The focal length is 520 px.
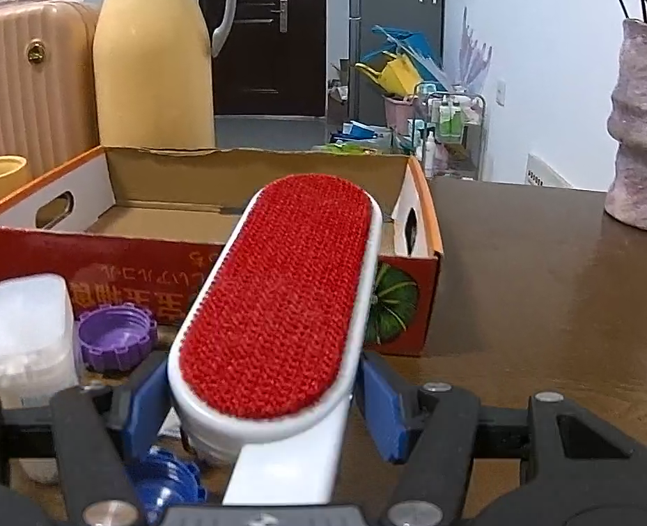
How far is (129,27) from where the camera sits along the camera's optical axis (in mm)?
482

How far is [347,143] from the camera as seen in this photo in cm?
288.2

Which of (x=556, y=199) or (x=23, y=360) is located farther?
(x=556, y=199)

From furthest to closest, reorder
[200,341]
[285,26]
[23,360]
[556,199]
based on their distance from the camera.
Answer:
[285,26] → [556,199] → [23,360] → [200,341]

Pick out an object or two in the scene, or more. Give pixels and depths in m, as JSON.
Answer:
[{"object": "brown wooden table", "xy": [577, 331], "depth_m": 0.347}, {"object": "dark door", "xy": [260, 6], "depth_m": 4.208}]

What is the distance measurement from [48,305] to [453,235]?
386mm

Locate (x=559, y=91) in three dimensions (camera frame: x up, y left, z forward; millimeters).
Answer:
(455, -657, 1260)

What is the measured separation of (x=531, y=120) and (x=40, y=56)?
1407mm

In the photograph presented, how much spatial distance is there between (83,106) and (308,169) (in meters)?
0.27

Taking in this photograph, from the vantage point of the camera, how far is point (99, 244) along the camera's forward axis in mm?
299

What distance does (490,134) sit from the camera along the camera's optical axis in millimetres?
1920

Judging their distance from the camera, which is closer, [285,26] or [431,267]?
[431,267]

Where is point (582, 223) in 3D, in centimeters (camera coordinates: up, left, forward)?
(4.2, -30.0, 54.4)

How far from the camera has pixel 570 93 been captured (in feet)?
3.92

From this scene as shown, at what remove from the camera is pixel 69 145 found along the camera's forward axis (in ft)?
1.74

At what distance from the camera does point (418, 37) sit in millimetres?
2455

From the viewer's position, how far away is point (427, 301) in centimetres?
29.8

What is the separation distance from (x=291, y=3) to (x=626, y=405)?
459.4 cm
